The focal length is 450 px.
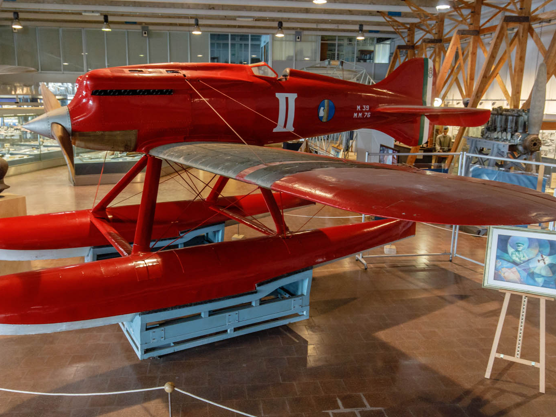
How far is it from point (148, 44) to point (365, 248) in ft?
71.6

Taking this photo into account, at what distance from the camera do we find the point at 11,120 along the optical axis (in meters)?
15.9

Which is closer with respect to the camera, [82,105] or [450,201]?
[450,201]

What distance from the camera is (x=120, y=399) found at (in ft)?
12.6

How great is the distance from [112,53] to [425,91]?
20287 millimetres

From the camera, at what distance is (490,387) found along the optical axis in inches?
168

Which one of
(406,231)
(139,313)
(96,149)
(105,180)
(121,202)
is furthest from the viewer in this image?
(105,180)

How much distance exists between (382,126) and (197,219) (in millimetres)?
3384

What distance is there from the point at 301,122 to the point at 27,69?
7.84 metres

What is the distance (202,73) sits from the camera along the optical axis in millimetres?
5648

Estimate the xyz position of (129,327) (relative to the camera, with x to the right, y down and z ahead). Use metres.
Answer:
(-1.57, 1.25, 4.57)

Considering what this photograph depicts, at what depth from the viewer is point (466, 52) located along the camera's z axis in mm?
18263

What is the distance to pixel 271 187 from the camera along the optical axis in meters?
3.28

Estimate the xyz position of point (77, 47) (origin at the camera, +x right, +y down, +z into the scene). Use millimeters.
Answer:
(-10473, -8372, 23241)

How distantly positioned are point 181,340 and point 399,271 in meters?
4.09

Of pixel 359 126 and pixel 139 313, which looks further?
pixel 359 126

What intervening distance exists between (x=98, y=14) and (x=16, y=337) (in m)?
18.2

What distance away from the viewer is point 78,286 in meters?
4.07

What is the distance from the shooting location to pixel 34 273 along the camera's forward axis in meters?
4.15

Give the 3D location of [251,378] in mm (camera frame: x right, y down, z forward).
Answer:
(-258, 1626, 4217)

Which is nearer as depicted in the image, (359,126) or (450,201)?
(450,201)

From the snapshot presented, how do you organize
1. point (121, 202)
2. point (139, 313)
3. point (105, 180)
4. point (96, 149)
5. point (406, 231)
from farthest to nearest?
point (105, 180) → point (121, 202) → point (406, 231) → point (96, 149) → point (139, 313)

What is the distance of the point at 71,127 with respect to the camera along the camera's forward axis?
15.9ft
